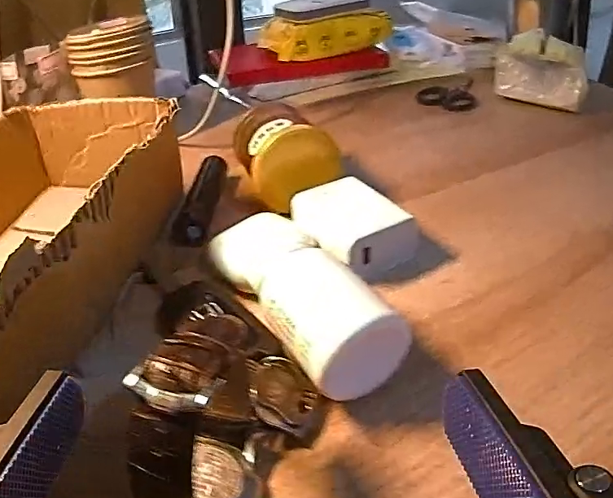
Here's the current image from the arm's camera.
<question>Which is nearer to us in this shot, the black pen-like tube at 201,198 or the white charger at 356,231? Return JSON.</question>
<answer>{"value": "white charger"}</answer>
<question>For the yellow-capped jar at 282,154 and the white bottle at 319,308, which is farther from the camera? Return JSON.</question>
<answer>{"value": "yellow-capped jar"}</answer>
<question>Can you tell how far pixel 363,334 is from the camera? Give it in centimeters. Return JSON.</question>
<answer>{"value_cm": 17.7}</answer>
